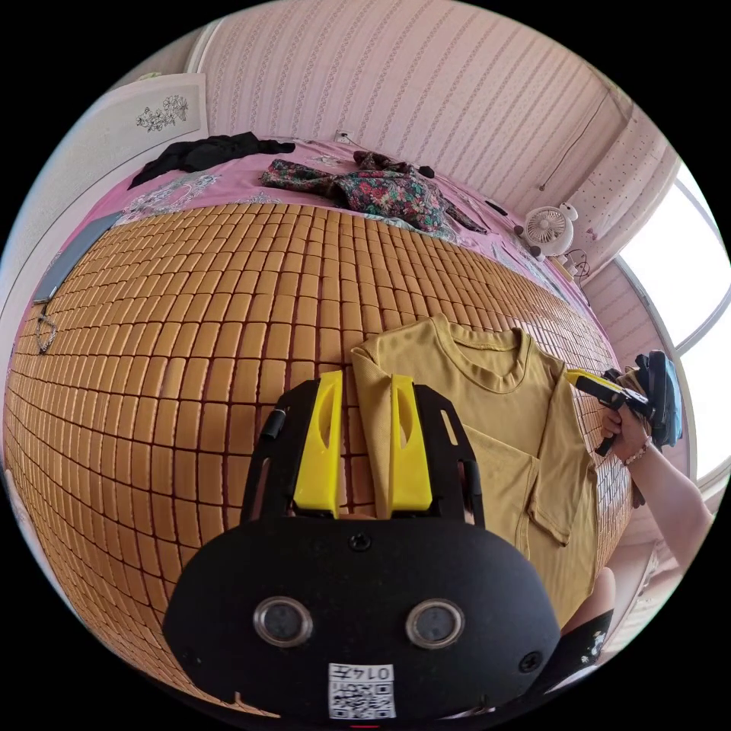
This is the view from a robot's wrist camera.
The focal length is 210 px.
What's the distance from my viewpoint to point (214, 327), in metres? 0.169 metres
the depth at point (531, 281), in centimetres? 48.2 centimetres
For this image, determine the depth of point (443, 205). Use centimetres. 40.8 centimetres
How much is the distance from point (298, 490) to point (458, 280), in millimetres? 374 millimetres
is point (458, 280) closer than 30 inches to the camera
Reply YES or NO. YES
